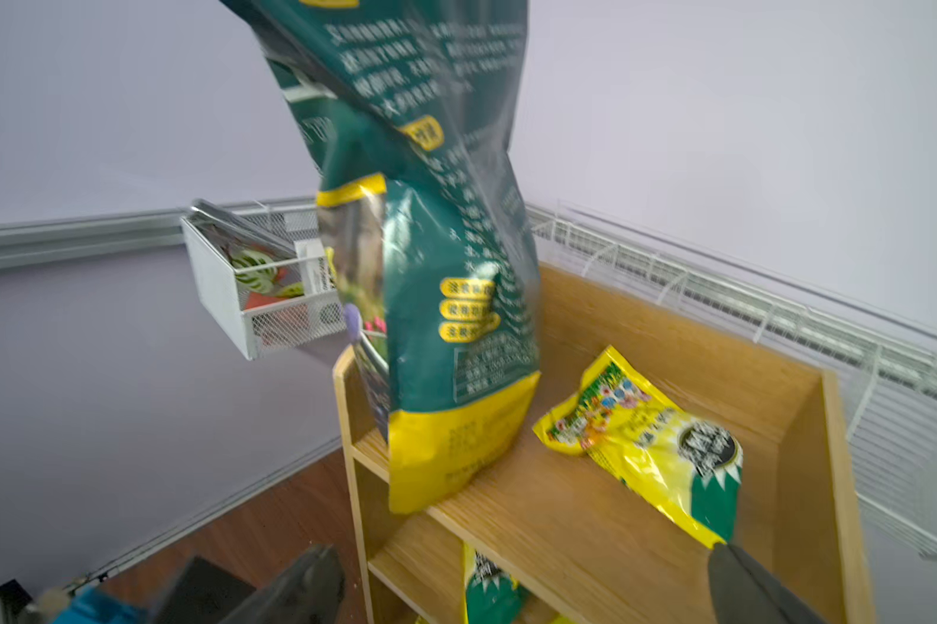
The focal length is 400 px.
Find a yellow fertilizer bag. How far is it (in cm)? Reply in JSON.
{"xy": [671, 454], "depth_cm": 29.2}
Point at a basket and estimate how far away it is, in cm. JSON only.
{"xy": [269, 328], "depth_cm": 45.0}
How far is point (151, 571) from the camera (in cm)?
51.1
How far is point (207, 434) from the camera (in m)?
0.585
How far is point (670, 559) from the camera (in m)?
0.280
